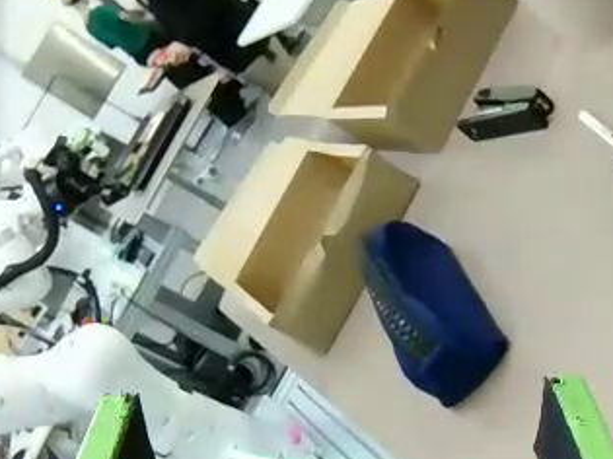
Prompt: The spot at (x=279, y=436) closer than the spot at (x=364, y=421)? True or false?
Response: False

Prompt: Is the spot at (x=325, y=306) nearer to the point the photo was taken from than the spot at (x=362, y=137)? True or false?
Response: True

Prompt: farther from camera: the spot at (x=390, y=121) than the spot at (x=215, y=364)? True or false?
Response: False

